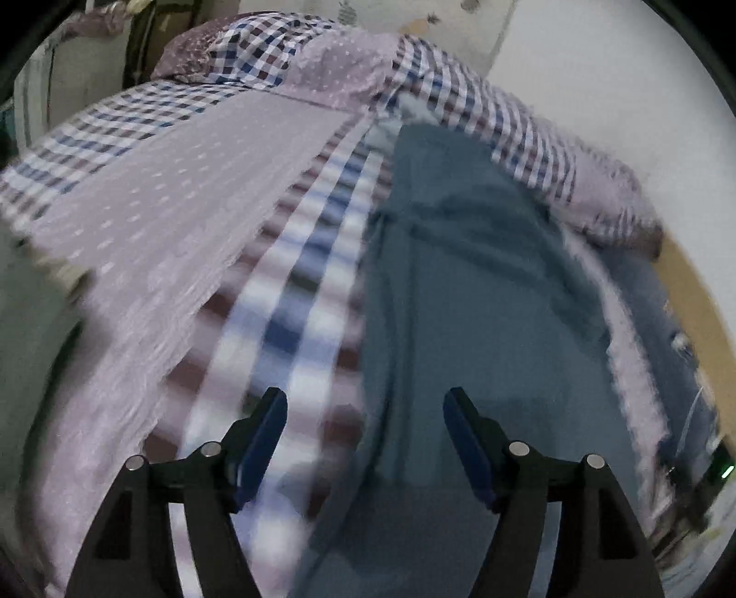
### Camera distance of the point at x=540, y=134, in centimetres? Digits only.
57.9

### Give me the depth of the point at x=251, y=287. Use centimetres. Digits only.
17.6

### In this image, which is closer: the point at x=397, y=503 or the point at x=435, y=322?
point at x=397, y=503

